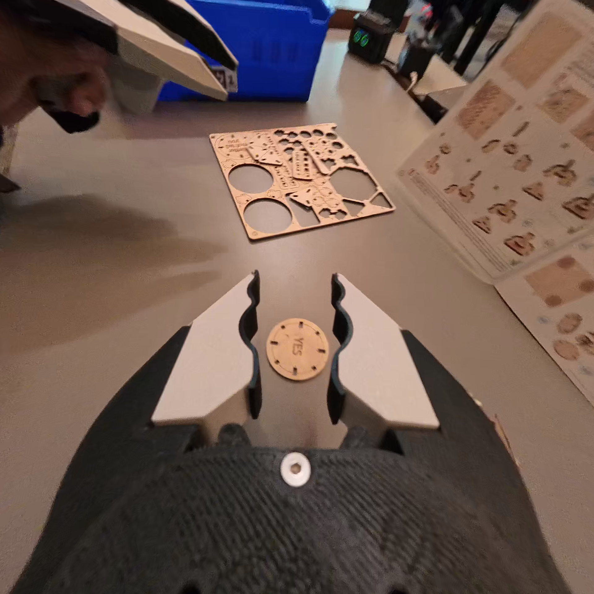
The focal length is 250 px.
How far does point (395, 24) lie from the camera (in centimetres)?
47.8

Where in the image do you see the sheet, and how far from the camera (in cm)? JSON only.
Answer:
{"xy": [299, 180], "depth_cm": 30.8}

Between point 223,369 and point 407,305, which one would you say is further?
point 407,305

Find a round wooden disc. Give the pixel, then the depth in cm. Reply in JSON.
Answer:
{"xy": [297, 349], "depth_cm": 20.9}

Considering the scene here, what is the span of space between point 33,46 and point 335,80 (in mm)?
444

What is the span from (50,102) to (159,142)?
0.124 meters

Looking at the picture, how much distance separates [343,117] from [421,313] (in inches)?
13.37

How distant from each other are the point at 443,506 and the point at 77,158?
0.401 meters

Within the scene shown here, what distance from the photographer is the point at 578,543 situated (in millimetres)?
174

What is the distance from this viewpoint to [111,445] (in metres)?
0.057

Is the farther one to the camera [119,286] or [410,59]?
[410,59]

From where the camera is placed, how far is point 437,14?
177.0 cm

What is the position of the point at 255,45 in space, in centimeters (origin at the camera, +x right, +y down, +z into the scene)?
(-5.2, -31.7, 31.4)

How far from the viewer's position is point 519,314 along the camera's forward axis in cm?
25.7

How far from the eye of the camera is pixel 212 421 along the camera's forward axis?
6.3 cm

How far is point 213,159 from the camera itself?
0.306 meters

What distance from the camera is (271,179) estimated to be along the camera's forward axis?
0.997 feet

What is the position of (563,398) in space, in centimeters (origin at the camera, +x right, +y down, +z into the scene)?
(24.0, 9.1, 22.4)

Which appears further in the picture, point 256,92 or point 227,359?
point 256,92
